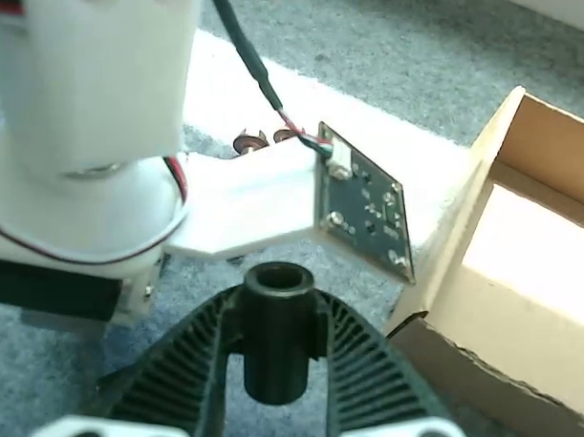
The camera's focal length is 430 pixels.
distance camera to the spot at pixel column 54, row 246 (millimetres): 104
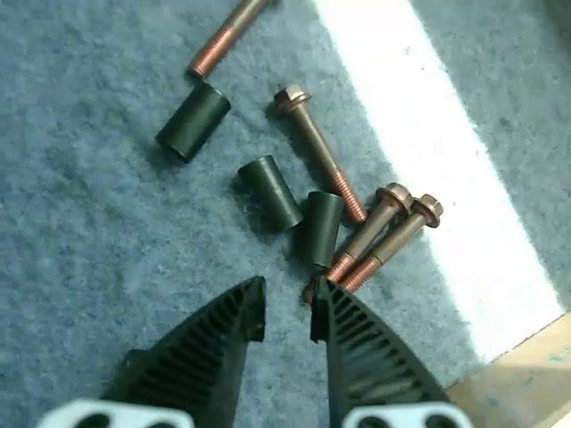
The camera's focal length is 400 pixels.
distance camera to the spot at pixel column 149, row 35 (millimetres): 184
